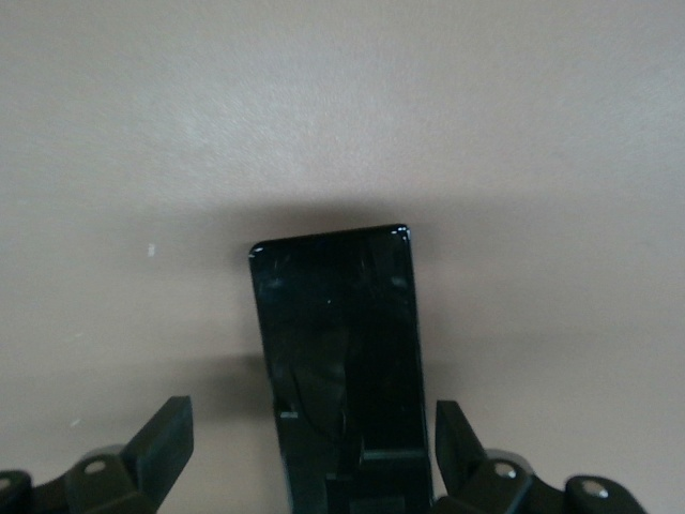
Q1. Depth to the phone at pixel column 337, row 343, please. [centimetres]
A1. Around 18.3 cm.

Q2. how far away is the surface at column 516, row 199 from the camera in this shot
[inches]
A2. Around 7.5 in.

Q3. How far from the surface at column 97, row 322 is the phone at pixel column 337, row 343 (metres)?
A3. Around 0.111 m.

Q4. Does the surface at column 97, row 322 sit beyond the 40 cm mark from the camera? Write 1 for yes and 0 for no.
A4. 0

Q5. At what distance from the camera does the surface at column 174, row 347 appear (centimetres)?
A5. Around 19.3 cm.

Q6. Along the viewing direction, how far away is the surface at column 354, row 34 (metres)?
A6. Around 0.174 m.

